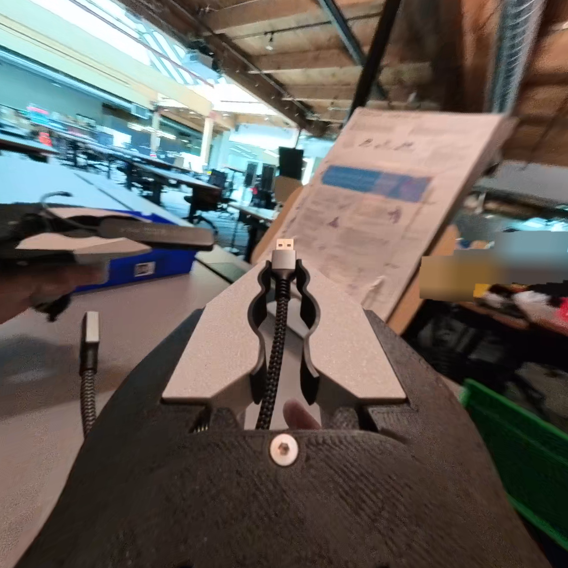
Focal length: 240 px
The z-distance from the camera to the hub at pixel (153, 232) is 27.1 centimetres.
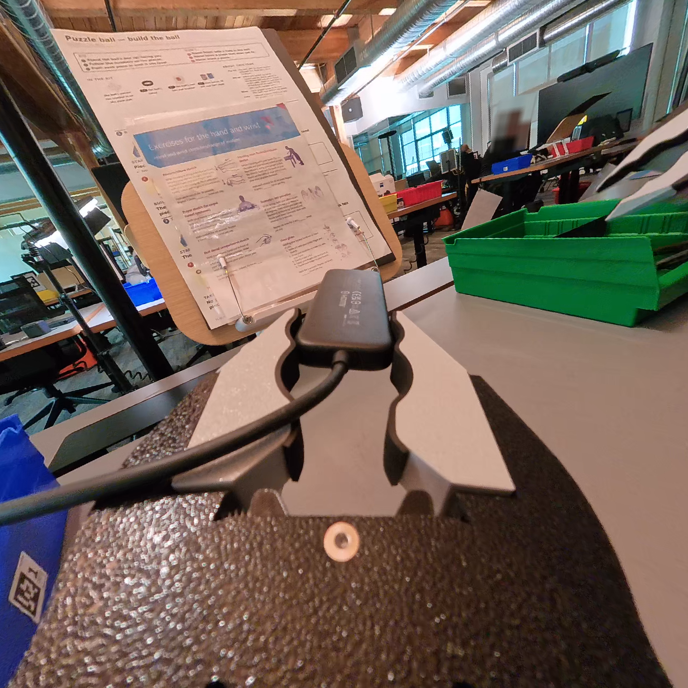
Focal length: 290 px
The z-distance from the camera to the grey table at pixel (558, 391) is 26.9 centimetres.
